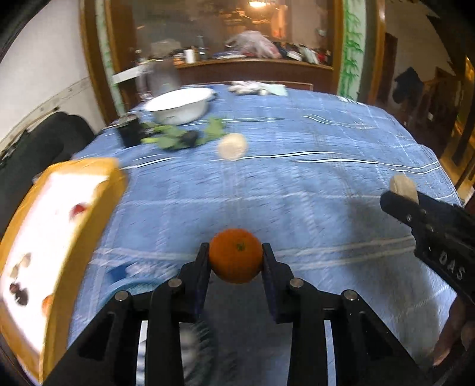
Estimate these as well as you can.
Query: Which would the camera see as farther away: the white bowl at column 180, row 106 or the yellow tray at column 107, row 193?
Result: the white bowl
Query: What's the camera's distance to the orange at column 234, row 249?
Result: 4 inches
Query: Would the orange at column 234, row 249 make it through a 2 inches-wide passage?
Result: yes
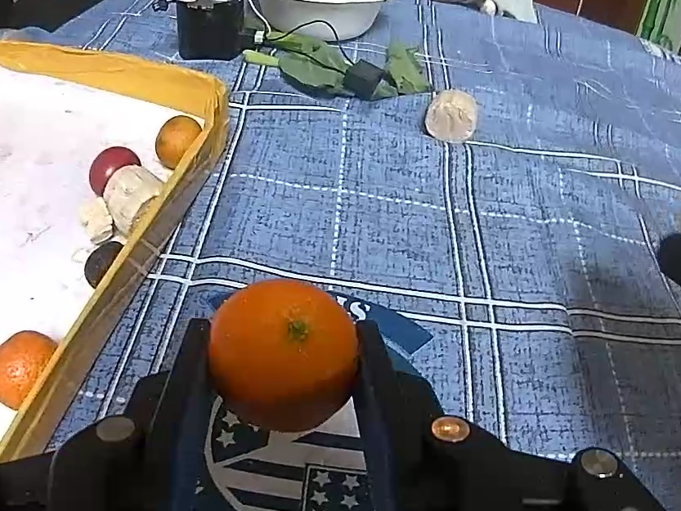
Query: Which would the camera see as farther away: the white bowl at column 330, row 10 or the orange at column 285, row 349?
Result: the white bowl
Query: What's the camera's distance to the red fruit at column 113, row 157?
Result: 11 inches
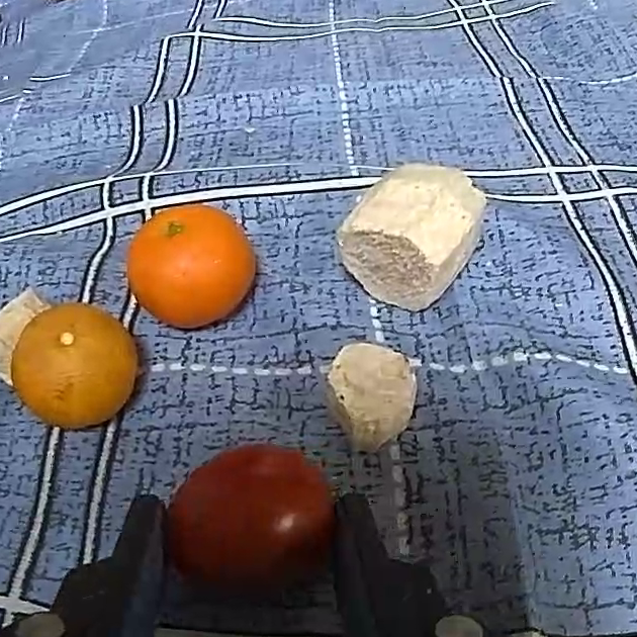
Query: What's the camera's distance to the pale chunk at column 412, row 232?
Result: 6 inches
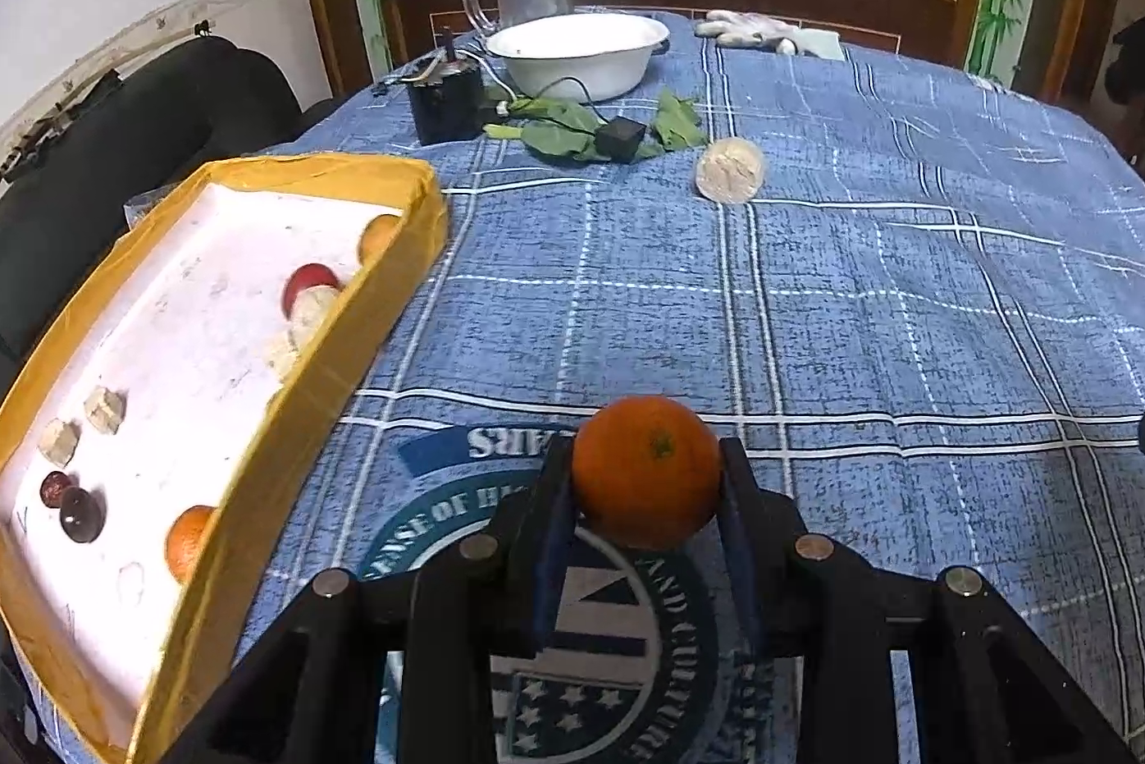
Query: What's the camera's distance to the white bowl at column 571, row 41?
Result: 16 inches
